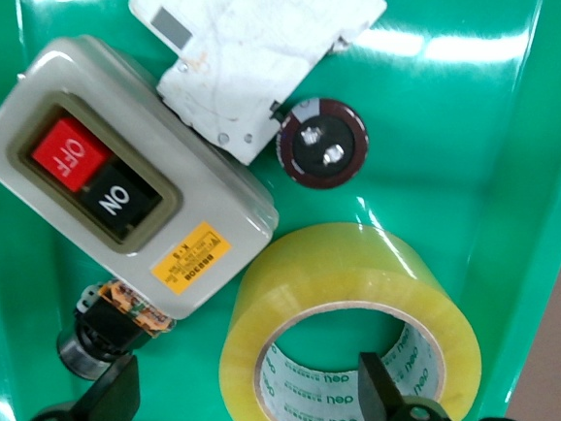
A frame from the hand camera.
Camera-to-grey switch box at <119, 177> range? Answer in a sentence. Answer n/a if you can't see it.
The grey switch box at <119, 177> sits 4.9 inches from the camera.
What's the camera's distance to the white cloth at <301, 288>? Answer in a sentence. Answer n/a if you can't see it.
n/a
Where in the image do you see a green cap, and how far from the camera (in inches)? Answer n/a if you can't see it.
n/a
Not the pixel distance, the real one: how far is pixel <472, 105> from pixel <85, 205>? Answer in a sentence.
The distance separating pixel <472, 105> and pixel <85, 205> is roughly 6.3 inches.
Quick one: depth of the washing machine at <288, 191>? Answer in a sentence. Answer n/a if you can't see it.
n/a
